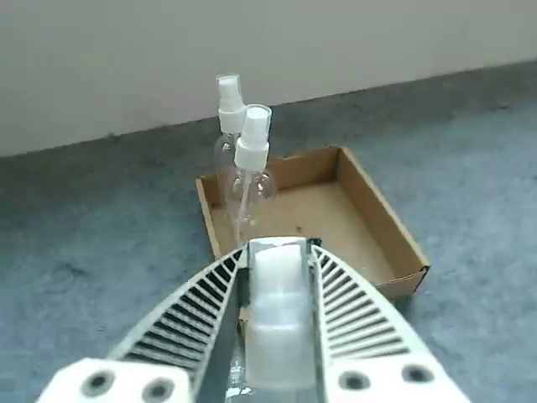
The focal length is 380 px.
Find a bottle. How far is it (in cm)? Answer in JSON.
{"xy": [250, 189], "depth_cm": 27.8}
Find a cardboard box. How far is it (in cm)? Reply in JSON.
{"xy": [329, 199], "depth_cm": 38.2}
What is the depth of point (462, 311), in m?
0.30
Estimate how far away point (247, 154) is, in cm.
25.3
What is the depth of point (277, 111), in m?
0.49
